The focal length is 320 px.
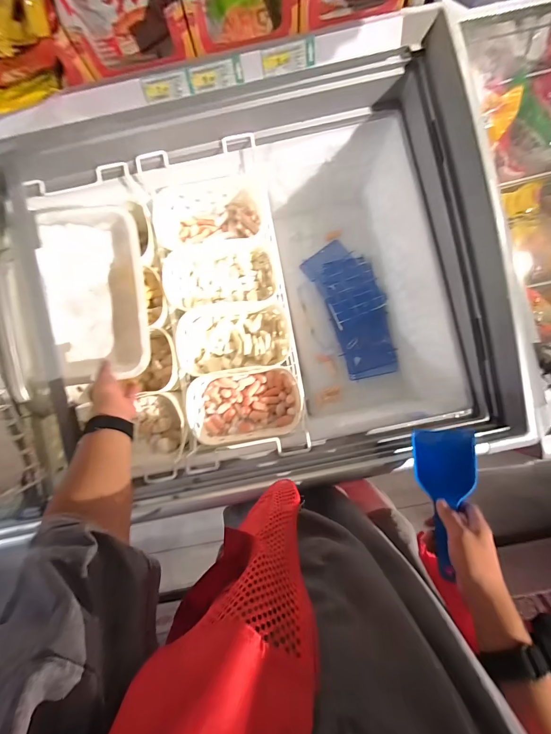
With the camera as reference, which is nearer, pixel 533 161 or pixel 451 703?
pixel 451 703

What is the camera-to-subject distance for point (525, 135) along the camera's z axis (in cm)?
87.4

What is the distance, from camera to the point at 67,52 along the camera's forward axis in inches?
21.51

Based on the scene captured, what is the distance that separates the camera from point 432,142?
628 mm

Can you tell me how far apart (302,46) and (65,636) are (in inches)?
34.06

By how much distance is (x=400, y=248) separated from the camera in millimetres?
803

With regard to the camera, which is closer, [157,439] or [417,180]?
[417,180]

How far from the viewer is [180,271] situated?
0.794 meters

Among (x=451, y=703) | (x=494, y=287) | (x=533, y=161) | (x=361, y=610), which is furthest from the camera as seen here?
(x=533, y=161)

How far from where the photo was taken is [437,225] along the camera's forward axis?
653mm

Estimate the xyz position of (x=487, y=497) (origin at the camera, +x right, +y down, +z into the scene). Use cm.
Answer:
(110.9, 68.4, 167.2)

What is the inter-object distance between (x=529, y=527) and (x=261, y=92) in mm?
2062

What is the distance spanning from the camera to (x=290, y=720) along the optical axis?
196 millimetres

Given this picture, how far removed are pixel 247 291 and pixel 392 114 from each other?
1.640ft

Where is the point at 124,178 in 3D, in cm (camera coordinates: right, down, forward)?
(-35.3, -44.2, 74.7)

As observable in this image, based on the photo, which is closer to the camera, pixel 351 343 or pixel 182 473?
pixel 182 473

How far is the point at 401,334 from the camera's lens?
89.9 cm

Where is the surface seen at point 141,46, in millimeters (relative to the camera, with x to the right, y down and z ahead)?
(-264, -630, 627)

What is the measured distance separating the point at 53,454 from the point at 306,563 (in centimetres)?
60.2

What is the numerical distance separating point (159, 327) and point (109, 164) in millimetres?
366

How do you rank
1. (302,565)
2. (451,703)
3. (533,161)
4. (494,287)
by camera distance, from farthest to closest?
1. (533,161)
2. (494,287)
3. (302,565)
4. (451,703)

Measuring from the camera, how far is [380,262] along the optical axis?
0.941 m

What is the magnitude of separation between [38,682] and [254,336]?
0.669m
